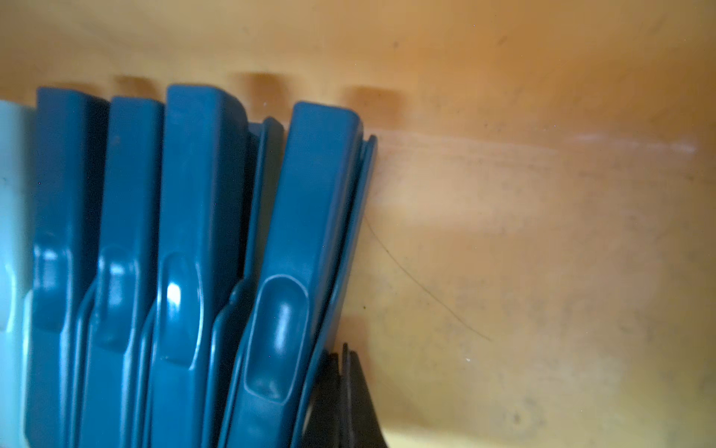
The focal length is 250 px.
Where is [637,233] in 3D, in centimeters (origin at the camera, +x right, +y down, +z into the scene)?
(10.4, 0.3, 9.0)

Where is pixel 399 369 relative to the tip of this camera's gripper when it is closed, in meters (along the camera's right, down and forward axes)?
(0.017, 0.007, 0.012)

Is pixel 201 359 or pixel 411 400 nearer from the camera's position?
pixel 201 359

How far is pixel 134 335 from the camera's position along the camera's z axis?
9.0cm

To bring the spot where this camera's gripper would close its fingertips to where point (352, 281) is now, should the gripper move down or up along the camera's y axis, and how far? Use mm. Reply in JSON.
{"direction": "up", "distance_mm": 28}

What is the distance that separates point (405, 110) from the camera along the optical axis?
0.097 metres

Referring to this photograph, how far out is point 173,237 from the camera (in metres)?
0.083

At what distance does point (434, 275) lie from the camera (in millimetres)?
102

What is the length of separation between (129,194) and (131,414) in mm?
75

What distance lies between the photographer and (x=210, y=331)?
8.5 cm

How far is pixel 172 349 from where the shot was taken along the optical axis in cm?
8.6

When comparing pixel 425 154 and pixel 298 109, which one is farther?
pixel 425 154

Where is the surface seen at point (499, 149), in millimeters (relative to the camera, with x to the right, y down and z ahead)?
(57, -26, 95)

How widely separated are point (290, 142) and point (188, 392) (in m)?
0.086

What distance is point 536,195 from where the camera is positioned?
0.094 meters

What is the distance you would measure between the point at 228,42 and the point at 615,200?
0.482 feet

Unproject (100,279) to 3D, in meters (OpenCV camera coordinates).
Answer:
(-0.091, 0.019, 0.092)

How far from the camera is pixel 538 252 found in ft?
0.313

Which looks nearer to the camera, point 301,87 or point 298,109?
point 298,109

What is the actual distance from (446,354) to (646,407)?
72 mm

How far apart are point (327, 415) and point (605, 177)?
11.9cm

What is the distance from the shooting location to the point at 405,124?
99 mm

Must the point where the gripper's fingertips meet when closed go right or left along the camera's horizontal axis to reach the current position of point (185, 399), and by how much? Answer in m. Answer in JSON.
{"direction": "left", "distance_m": 0.061}

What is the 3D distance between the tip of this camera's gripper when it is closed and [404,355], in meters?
0.021

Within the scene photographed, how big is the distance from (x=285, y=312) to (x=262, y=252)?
0.027m
